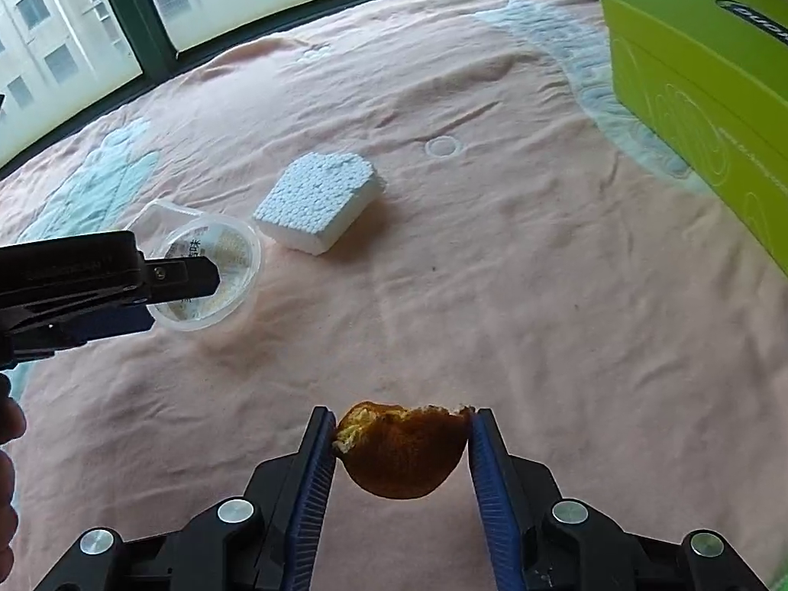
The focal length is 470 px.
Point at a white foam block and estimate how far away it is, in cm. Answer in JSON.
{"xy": [319, 194], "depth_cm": 25.8}
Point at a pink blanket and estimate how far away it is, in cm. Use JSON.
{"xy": [552, 273], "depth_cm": 22.1}
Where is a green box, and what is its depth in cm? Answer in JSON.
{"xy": [743, 46], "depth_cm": 17.1}
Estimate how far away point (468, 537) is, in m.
0.155
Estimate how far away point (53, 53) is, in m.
0.485
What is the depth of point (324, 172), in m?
0.269
